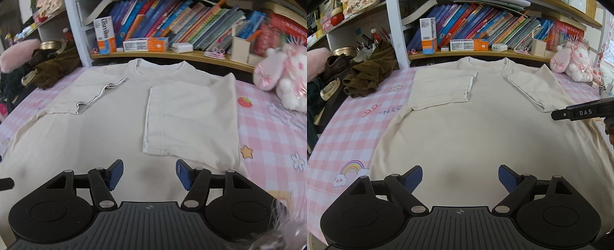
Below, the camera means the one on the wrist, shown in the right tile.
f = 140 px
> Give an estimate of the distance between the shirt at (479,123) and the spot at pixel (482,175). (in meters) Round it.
0.11 meters
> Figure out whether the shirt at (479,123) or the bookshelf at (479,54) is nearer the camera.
The shirt
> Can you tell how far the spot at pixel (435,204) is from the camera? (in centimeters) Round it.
17 centimeters
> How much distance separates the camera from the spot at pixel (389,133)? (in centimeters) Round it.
26 centimeters
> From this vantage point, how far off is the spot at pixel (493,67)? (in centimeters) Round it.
45 centimeters
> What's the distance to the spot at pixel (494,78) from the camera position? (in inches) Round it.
16 inches
